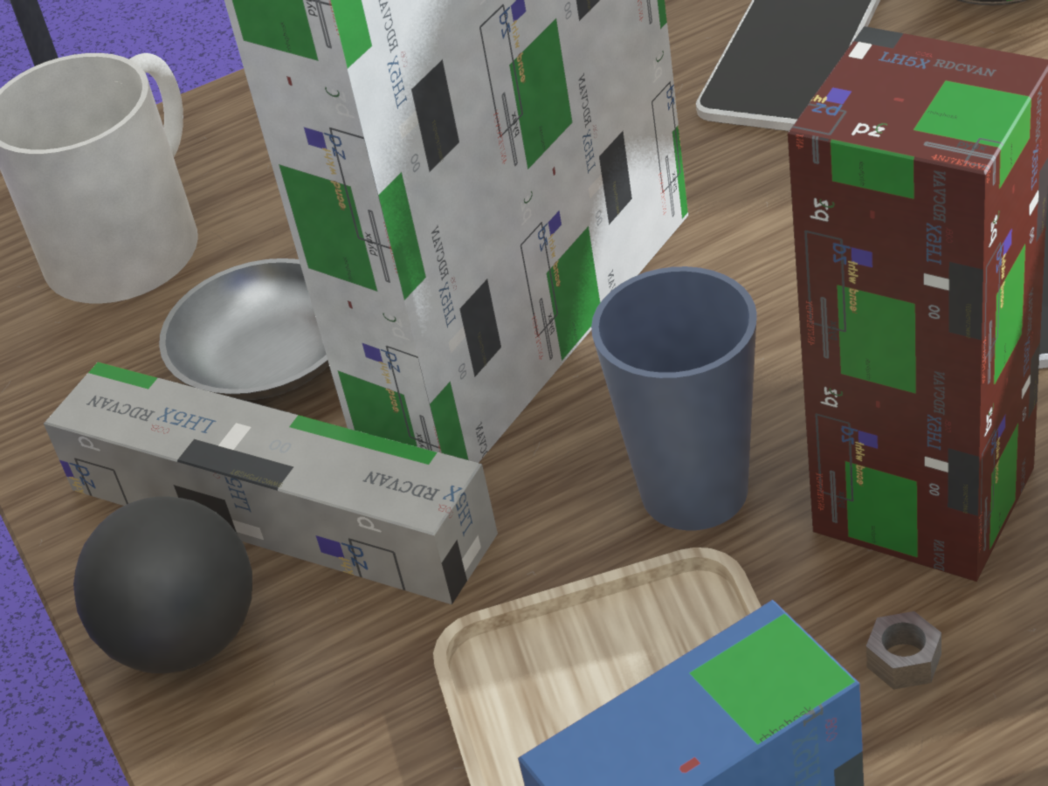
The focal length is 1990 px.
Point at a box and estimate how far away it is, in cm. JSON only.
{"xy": [920, 293], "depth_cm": 71.2}
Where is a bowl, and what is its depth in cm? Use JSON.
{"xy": [245, 332], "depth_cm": 97.6}
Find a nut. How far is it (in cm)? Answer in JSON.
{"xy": [904, 634], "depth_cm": 78.3}
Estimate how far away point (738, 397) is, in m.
0.795
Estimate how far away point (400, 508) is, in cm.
81.7
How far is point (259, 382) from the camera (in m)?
0.948
